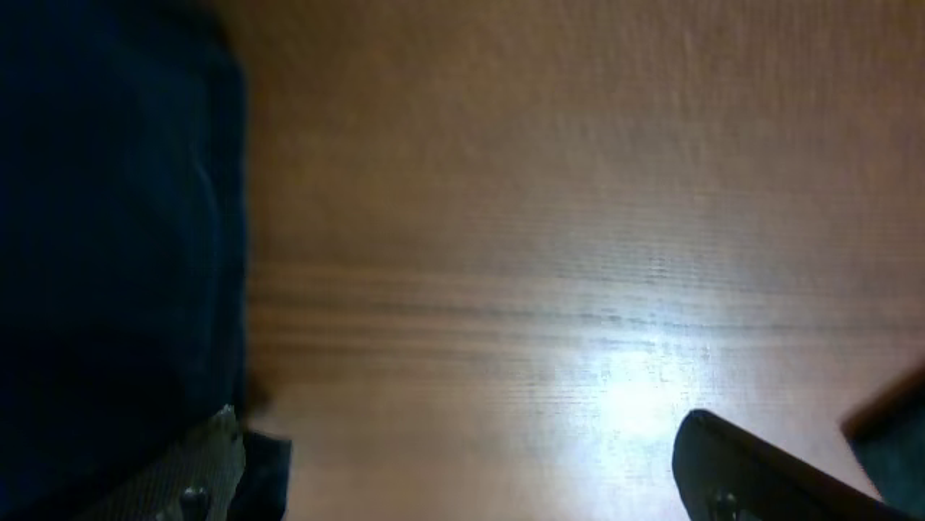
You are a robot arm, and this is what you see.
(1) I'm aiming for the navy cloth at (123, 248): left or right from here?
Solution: left
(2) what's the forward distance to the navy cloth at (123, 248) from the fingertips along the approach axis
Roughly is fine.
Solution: about 77 millimetres
